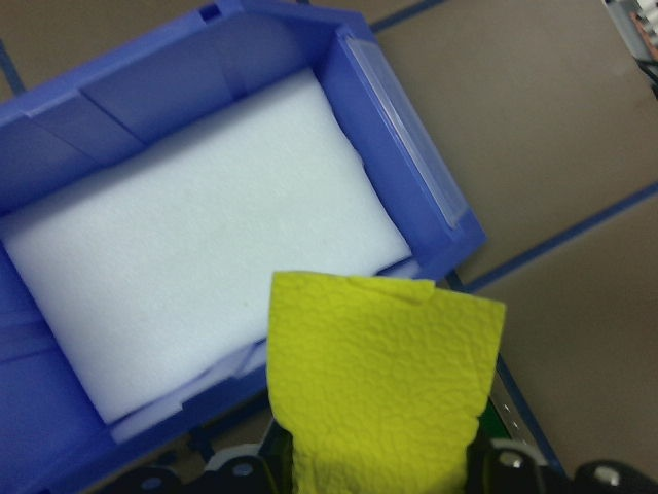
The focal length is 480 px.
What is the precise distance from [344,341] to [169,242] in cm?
24.8

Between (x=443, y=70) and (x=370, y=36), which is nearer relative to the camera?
(x=370, y=36)

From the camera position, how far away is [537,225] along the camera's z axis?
0.39 metres

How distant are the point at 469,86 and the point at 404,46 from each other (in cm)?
6.3

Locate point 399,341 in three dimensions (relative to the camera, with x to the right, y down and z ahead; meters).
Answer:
(0.018, 0.025, 0.126)

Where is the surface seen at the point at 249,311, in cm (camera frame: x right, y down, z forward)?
(-6.1, 4.6, 34.5)

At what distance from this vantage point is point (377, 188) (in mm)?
359

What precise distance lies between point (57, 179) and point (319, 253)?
7.41 inches

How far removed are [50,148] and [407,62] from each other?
270 mm

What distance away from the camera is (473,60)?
1.292ft

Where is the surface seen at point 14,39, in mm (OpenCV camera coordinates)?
(-246, -161, 366)

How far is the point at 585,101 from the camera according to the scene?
0.40m

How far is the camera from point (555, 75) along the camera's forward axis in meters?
0.40

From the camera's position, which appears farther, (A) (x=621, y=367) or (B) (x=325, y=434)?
(A) (x=621, y=367)

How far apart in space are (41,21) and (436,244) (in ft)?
1.14

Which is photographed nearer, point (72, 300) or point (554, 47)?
point (72, 300)

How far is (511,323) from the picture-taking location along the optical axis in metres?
0.39

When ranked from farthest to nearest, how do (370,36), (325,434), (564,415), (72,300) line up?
(564,415) → (370,36) → (72,300) → (325,434)

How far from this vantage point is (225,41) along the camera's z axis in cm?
28.9

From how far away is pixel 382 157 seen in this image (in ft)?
1.11

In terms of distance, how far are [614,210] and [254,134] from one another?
303 mm

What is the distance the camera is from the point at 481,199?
1.279 ft

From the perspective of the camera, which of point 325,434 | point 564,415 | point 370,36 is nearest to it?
point 325,434
